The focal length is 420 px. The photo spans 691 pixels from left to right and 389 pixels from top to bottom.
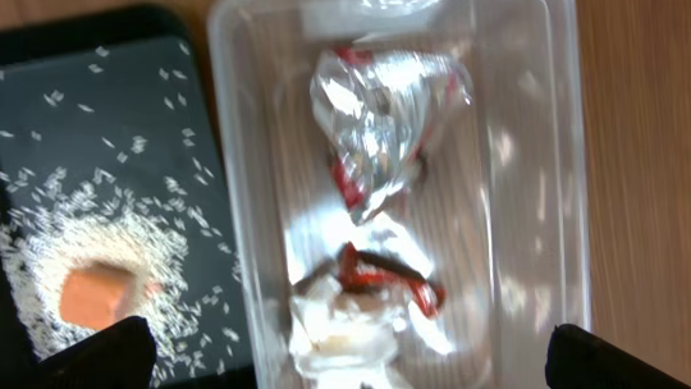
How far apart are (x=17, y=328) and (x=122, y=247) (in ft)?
0.320

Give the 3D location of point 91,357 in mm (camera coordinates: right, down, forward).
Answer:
(-45, 29, 74)

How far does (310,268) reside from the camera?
315 millimetres

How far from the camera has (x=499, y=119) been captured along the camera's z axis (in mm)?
310

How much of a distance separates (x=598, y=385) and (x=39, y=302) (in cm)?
35.5

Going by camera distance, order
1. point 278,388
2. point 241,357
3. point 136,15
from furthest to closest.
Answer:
point 241,357 → point 136,15 → point 278,388

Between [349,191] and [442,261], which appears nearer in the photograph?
[349,191]

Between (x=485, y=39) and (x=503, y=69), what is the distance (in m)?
0.026

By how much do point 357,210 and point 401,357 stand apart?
13.0 centimetres

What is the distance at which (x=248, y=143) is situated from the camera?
23.2 centimetres

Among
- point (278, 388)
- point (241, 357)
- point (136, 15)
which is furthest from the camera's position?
point (241, 357)

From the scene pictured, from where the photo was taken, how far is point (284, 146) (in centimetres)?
30.5

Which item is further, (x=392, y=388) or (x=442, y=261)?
(x=442, y=261)

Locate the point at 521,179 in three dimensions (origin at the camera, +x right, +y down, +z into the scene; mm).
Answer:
(135, -11, 316)

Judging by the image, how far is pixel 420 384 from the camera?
0.332m

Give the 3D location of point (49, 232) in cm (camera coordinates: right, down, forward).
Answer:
(-21.1, 2.7, 29.7)

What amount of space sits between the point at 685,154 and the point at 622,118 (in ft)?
0.209

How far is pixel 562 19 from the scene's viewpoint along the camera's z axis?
0.719ft

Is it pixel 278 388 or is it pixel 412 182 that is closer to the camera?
pixel 278 388

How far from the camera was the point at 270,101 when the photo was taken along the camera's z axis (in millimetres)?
300

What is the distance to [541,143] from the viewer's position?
31.2 centimetres

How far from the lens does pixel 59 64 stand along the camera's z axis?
0.935 feet

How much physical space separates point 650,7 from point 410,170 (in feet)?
0.756
